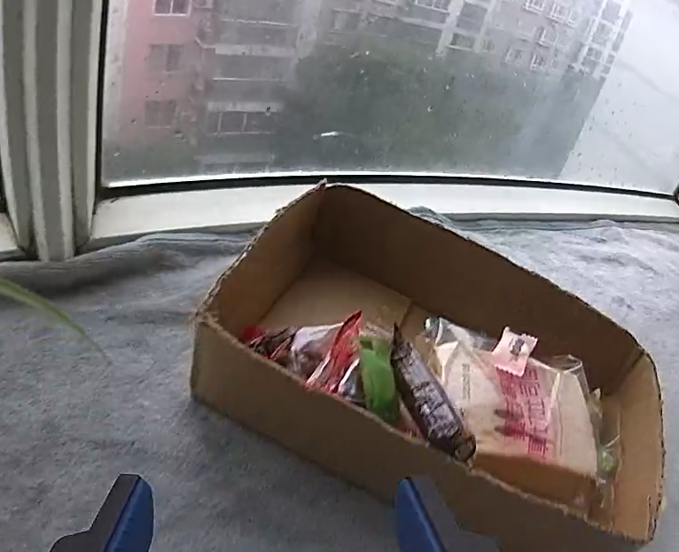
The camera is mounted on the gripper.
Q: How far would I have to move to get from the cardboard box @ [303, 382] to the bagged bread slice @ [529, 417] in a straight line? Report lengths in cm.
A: It comes to 13 centimetres.
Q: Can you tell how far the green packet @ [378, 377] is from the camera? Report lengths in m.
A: Approximately 0.25 metres.
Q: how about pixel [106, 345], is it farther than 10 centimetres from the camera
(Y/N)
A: Y
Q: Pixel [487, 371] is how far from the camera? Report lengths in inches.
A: Looks like 11 inches.
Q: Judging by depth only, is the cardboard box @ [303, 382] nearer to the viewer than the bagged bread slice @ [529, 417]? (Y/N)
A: Y
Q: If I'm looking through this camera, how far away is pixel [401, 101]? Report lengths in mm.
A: Depth: 434 millimetres.
